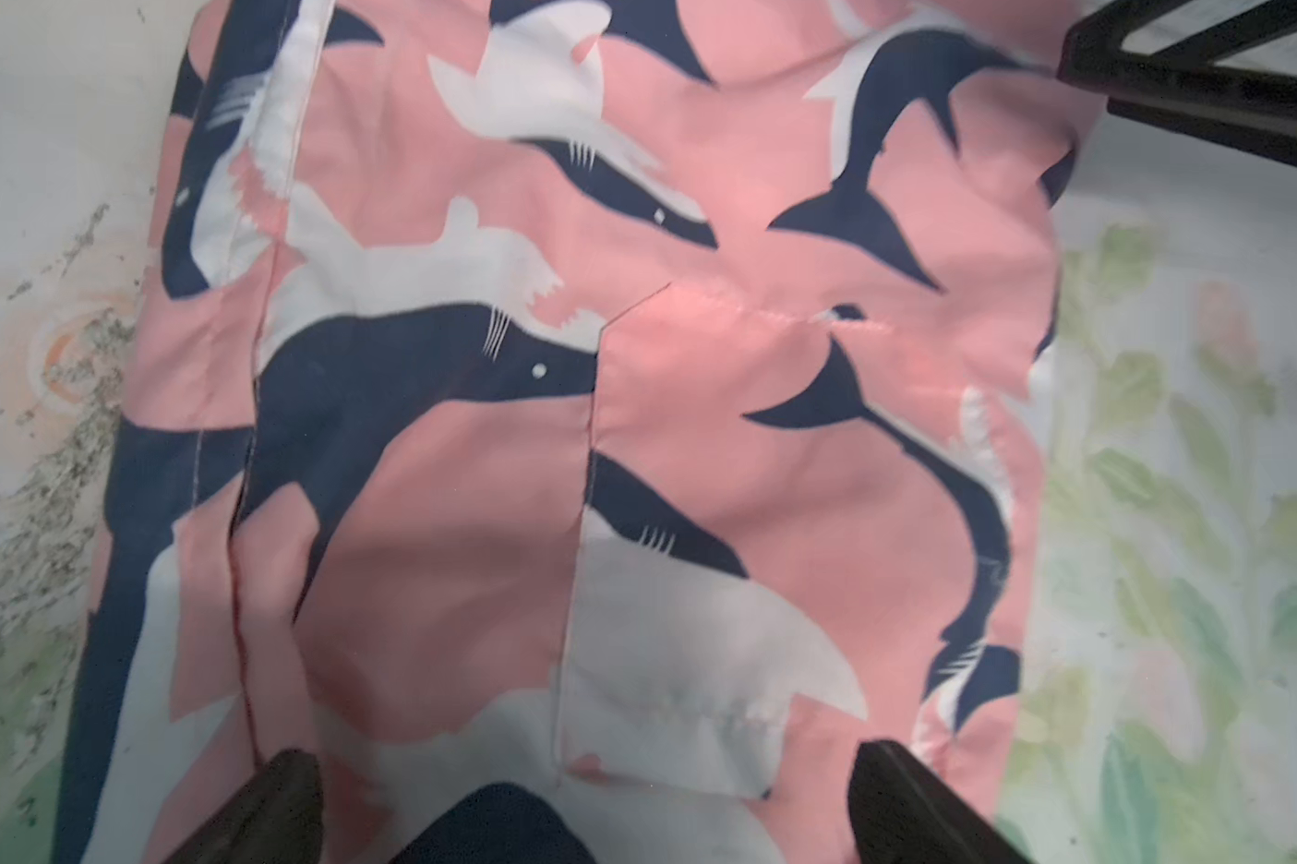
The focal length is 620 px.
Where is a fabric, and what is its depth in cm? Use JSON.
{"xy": [581, 472], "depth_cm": 15.6}
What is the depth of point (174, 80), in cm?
19.0
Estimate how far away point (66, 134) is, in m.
0.177
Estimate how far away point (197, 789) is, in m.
0.108
